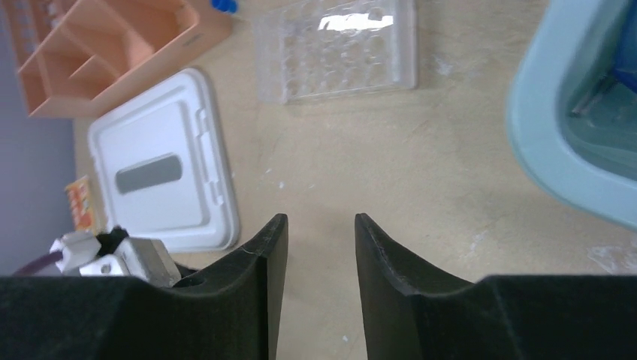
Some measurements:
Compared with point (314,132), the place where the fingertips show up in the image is lower.
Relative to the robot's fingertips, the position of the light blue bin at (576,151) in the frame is higher.
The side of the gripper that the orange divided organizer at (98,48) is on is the left.
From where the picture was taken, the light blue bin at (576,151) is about 92mm away.
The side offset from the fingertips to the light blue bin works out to 74mm right.
